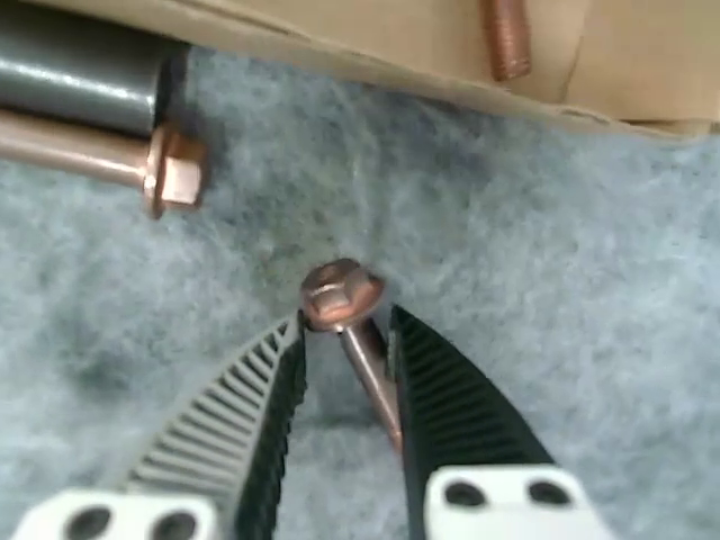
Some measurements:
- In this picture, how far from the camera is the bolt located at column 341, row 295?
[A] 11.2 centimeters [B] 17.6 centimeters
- [A] 11.2 centimeters
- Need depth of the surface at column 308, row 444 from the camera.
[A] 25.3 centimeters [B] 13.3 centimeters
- [B] 13.3 centimeters
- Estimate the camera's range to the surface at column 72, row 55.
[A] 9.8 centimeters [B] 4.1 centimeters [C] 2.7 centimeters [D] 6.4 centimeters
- [A] 9.8 centimeters
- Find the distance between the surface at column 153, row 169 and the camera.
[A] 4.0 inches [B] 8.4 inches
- [A] 4.0 inches
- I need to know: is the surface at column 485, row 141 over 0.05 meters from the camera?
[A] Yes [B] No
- [A] Yes
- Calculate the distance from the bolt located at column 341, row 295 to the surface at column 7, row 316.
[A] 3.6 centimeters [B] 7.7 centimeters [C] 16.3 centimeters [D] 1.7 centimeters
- [B] 7.7 centimeters
